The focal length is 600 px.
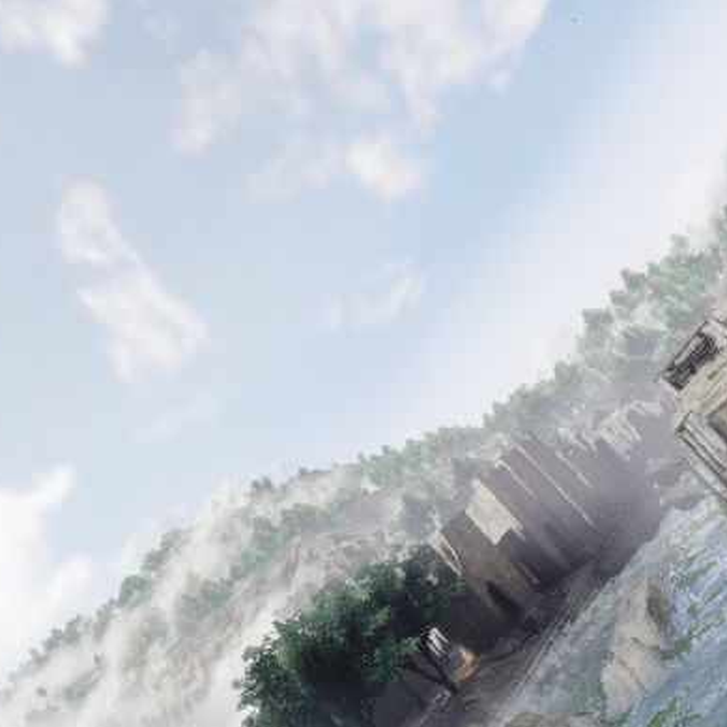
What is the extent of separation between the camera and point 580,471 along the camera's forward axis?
6513cm

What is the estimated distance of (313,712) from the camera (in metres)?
34.4

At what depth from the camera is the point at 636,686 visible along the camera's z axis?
2418 centimetres

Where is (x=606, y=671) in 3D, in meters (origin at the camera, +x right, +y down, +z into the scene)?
(11.49, 14.65, 25.77)

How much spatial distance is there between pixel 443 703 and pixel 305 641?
45.5ft

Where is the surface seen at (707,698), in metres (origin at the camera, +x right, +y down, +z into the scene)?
(12.60, 12.32, 19.38)

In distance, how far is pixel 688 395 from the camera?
111 ft

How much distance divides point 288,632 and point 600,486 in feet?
143

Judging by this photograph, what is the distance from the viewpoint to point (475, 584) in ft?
155

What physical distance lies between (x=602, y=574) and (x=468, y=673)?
13942 mm

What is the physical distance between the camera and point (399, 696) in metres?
52.3

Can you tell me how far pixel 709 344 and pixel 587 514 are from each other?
28893 millimetres

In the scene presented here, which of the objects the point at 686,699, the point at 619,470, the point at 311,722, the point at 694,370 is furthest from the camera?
the point at 619,470

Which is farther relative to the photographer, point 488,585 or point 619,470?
point 619,470

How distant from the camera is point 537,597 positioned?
161ft

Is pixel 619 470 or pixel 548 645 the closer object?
pixel 548 645

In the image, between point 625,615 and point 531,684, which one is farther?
point 531,684

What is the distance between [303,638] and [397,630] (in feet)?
24.6

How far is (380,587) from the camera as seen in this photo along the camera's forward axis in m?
43.9

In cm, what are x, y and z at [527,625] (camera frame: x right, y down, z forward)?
(1312, 2093, 4451)

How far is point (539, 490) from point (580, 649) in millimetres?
25071

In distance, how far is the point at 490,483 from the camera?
56886 millimetres

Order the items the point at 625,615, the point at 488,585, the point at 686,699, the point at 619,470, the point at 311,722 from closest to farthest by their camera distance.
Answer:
the point at 686,699 → the point at 625,615 → the point at 311,722 → the point at 488,585 → the point at 619,470
